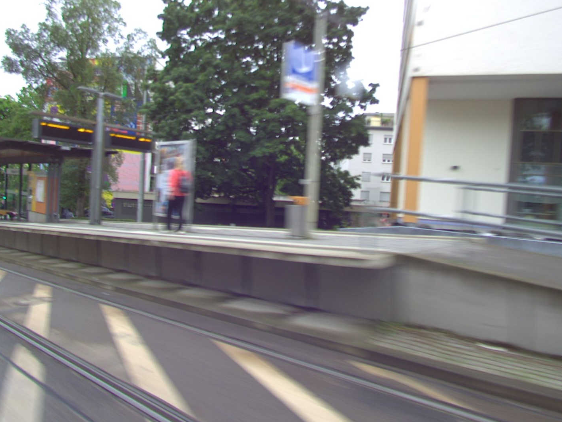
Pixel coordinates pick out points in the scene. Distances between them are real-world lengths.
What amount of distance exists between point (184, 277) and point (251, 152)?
14.7 metres

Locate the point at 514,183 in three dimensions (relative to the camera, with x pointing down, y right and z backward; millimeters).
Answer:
(-1065, 9419, -16567)

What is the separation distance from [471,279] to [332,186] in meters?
26.3

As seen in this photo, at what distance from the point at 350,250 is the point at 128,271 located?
488cm

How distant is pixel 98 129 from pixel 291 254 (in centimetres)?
3059

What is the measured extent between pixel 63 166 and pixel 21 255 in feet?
11.0

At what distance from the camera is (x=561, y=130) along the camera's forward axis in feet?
61.1

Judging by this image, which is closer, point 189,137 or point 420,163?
point 420,163

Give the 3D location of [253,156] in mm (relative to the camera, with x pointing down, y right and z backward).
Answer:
(-2799, -1469, -20990)

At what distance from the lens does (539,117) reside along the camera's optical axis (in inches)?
701

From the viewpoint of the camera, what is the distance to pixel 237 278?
527 cm

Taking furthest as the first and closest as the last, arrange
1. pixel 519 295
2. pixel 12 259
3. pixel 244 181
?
1. pixel 244 181
2. pixel 12 259
3. pixel 519 295

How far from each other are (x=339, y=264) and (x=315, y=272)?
47.9 inches

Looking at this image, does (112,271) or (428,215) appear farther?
(428,215)

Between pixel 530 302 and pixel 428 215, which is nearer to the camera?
pixel 530 302

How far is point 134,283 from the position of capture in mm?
8118

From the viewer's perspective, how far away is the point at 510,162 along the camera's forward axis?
16.6 metres

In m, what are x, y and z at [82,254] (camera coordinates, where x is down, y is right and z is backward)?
(0.96, -4.48, -8.73)

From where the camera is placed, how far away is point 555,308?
4102mm

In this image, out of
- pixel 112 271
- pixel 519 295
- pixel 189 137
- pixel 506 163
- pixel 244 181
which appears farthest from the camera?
pixel 244 181

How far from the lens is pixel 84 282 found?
9546mm

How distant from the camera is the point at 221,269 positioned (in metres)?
5.93

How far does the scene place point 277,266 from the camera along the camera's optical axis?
639 centimetres
